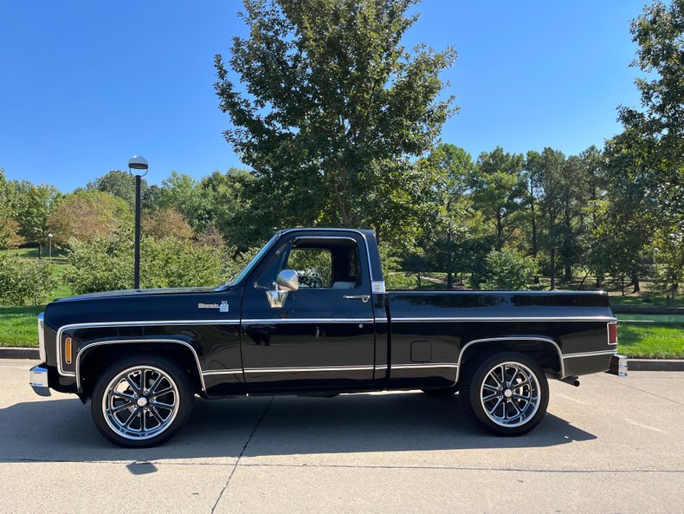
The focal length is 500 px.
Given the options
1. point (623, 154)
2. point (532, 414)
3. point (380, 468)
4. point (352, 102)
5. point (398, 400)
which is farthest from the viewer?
point (623, 154)

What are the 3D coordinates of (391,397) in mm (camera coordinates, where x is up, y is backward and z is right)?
(-1820, -6535, 646)

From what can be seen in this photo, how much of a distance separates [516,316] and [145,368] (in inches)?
140

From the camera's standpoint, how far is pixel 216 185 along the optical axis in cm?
6775

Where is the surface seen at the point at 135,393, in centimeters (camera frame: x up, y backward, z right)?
(-121, -449, -184)

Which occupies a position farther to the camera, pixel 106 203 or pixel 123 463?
pixel 106 203

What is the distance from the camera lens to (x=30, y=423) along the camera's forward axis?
203 inches

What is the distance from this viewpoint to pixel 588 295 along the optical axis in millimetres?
5242

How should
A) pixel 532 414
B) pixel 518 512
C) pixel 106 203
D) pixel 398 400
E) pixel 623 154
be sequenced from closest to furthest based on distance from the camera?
pixel 518 512 → pixel 532 414 → pixel 398 400 → pixel 623 154 → pixel 106 203

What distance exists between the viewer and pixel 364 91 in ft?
39.9

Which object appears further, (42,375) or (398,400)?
(398,400)

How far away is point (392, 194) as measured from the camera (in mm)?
12703

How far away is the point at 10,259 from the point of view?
18203 millimetres

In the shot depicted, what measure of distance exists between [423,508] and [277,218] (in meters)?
10.2

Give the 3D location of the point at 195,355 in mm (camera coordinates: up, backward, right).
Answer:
(-889, -4535, -1322)

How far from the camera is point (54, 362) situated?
4.45m

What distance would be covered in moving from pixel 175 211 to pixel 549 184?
42486 millimetres

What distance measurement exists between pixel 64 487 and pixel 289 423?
2215mm

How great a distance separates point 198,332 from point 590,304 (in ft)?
12.9

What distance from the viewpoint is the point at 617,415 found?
5.81 meters

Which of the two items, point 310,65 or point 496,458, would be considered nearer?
point 496,458

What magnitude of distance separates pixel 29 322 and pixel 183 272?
4832mm

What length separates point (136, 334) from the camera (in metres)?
4.46
